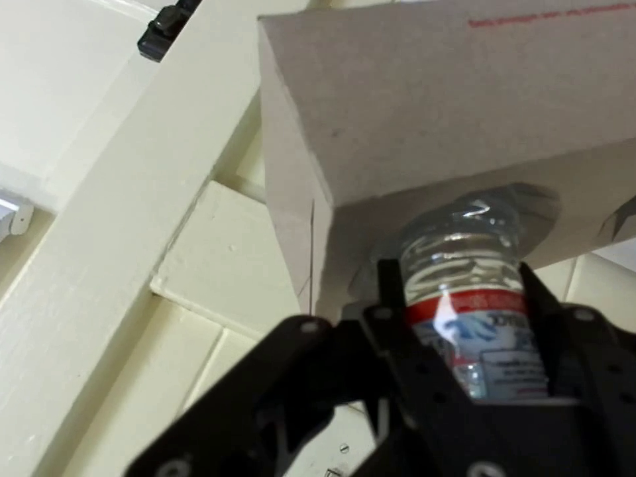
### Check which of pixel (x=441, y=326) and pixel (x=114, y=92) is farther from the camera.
pixel (x=114, y=92)

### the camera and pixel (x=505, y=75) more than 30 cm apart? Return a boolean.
false

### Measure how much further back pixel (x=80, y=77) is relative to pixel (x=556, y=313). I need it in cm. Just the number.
46.0

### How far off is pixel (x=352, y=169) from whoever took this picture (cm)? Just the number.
11.6

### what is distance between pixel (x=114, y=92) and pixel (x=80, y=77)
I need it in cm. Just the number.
4.5

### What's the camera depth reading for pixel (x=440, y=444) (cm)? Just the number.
7.3

